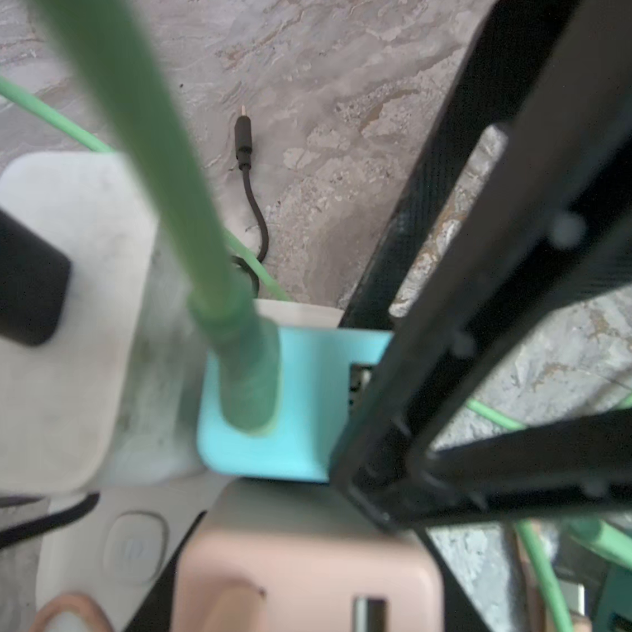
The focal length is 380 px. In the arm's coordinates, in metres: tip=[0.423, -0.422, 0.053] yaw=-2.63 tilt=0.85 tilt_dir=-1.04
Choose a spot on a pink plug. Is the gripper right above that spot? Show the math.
Pink plug: at (298, 589)
Going straight down, the gripper lands at: (299, 527)
Gap right in the picture ≈ 0.001 m
Gap up in the picture ≈ -0.004 m
Picture right, in the arm's axes = (cos(yaw), sin(yaw)) = (cos(-2.63), sin(-2.63)) = (-0.872, -0.490)
Picture up, in the arm's axes = (-sin(yaw), cos(yaw)) = (0.490, -0.872)
Move = gap right · picture right + gap up · picture up = 0.001 · (-0.872, -0.490) + (-0.004) · (0.490, -0.872) = (-0.003, 0.003) m
Goal = tip + move = (0.423, -0.422) + (-0.003, 0.003) = (0.420, -0.419) m
Distance to move = √((-0.003)² + 0.003²) = 0.004 m
Lined up (within 0.02 m)? 0.004 < 0.02, so yes
